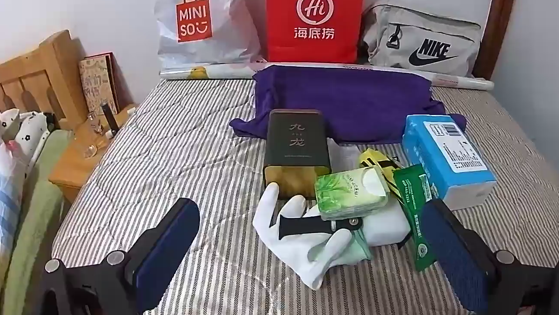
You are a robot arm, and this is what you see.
Q: Which sits closer to the frame's right border: the white fabric glove or the black logo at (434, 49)?
A: the black logo
Q: Reading the objects left to right like words in a sentence, does the black logo come before or after the white fabric glove?
A: after
Q: If told to leave out the wider object, which of the soft green tissue pack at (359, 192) or the white plastic shopping bag at (203, 18) would you keep?
A: the soft green tissue pack
Q: By the rule that equal-sized things look smaller with distance, which of two equal-sized objects at these positions would seem smallest, the white fabric glove or the black logo?
A: the black logo
Q: If the gripper always grabs whichever remaining object is closest to the camera, would it grab the black logo later than the white fabric glove?
A: yes
Q: Which would take less wrapping paper to cover completely, the soft green tissue pack or the white plastic shopping bag at (203, 18)?
A: the soft green tissue pack
